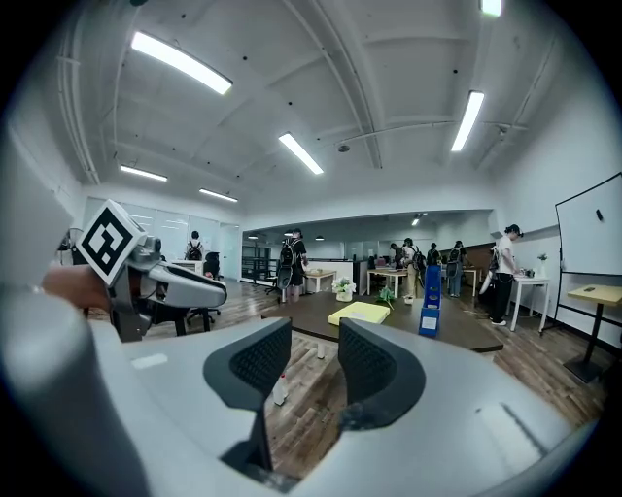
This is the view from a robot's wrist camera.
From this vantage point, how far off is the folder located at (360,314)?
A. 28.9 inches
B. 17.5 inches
A

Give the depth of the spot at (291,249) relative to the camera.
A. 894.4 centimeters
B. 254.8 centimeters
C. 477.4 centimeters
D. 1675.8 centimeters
B

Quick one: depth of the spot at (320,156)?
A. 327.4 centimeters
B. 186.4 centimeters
A

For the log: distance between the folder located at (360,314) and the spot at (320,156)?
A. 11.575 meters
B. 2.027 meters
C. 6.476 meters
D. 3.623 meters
D

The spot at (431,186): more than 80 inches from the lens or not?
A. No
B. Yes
B

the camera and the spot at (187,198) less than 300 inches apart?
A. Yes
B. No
A

